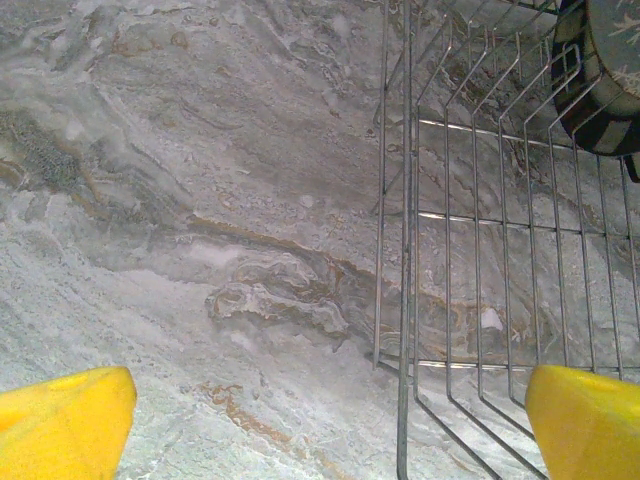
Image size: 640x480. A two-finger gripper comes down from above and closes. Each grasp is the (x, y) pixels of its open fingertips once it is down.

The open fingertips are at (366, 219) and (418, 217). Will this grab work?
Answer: Yes

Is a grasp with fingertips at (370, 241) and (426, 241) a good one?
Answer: Yes

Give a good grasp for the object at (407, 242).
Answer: [[375, 227], [412, 227]]

